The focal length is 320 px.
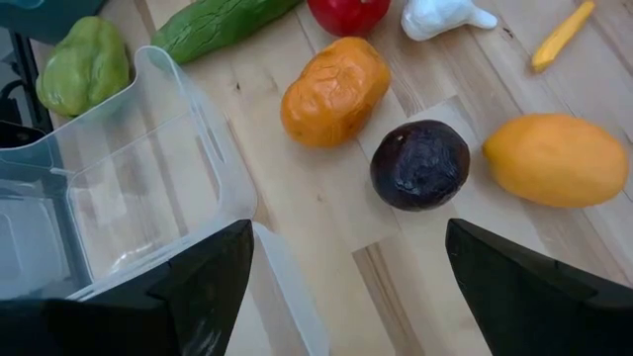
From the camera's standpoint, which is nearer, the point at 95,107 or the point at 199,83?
the point at 95,107

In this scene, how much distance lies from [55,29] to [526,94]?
437 millimetres

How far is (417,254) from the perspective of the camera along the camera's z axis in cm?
24.7

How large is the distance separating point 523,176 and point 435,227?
0.239 feet

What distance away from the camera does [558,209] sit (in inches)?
9.16

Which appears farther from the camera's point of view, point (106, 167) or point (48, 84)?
point (106, 167)

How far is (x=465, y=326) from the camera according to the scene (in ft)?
0.77

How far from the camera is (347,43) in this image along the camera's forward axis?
22.8 cm

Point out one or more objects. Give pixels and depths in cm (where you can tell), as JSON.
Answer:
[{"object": "dark purple fruit", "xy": [420, 162], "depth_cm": 20.2}, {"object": "clear bin", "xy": [129, 188]}, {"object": "orange vegetable", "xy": [334, 91], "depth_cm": 22.0}]

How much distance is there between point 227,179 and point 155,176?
7.4cm

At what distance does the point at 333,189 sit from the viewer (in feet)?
0.88

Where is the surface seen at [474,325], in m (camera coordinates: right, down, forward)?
(0.113, 0.107, 0.233)

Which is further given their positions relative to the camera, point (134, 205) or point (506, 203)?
point (134, 205)

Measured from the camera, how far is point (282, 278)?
10.42 inches

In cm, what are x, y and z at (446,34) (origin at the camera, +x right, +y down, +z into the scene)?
(10.5, -12.3, 26.6)

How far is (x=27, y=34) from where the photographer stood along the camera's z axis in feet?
1.02

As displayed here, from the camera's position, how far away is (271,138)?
0.28 metres

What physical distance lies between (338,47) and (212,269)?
0.20 metres
